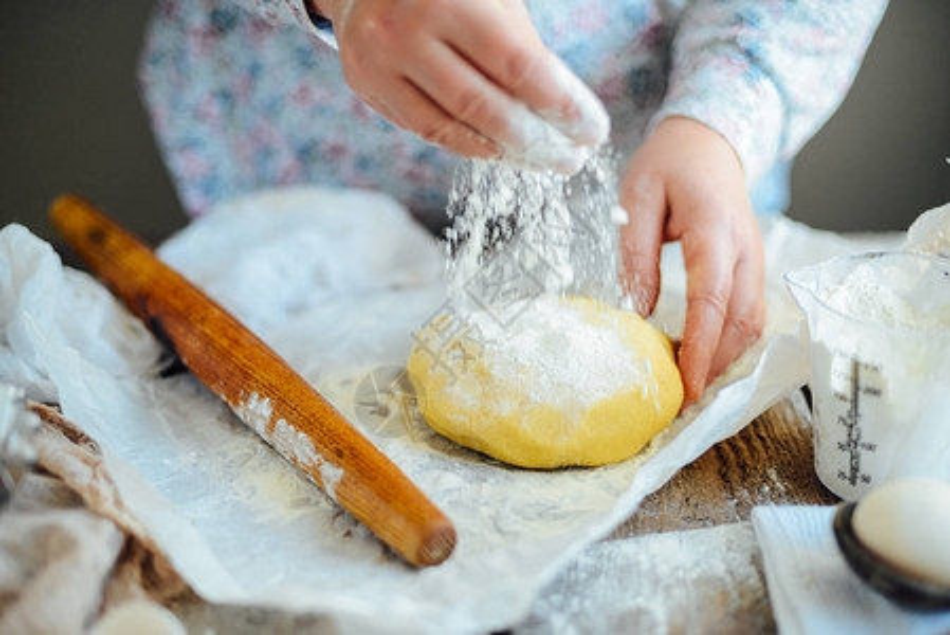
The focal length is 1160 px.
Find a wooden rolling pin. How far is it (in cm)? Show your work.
Position in the image: (259, 386)
Opposite edges: (56, 204), (445, 555)
Size in the image = sqrt((445 - 56)^2 + (555 - 204)^2) = 524 px
Real size: about 26.9 cm
Distance from the camera = focal length * real size / size in the image = 1160 * 26.9 / 524 = 59.5 cm
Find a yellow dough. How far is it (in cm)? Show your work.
Position in the image: (546, 382)
Opposite edges: (409, 375), (682, 390)
Size in the image = sqrt((682 - 409)^2 + (390 - 375)^2) = 273 px
Real size: about 14.1 cm
Distance from the camera = focal length * real size / size in the image = 1160 * 14.1 / 273 = 59.9 cm
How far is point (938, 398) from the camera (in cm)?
52.8
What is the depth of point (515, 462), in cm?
59.4
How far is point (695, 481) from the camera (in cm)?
58.7
